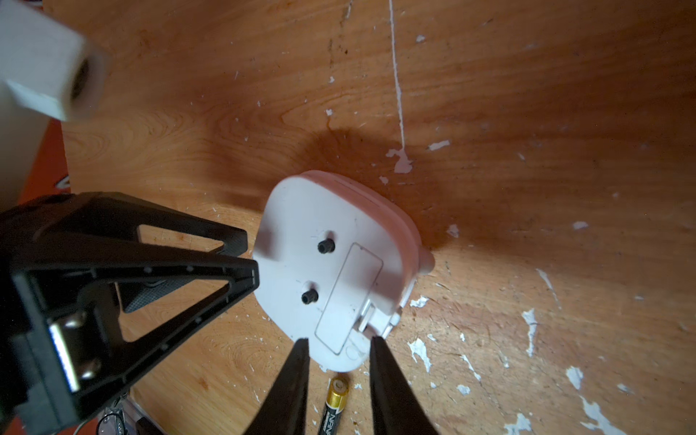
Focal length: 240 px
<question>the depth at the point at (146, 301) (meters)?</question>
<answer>0.149</answer>
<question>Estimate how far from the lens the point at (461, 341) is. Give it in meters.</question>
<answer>0.137</answer>
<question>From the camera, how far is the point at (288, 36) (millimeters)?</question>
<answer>171</answer>
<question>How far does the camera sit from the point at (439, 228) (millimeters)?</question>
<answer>137</answer>
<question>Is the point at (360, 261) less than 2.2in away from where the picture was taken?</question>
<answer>No</answer>
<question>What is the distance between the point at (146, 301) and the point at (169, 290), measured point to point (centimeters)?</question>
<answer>1.2</answer>
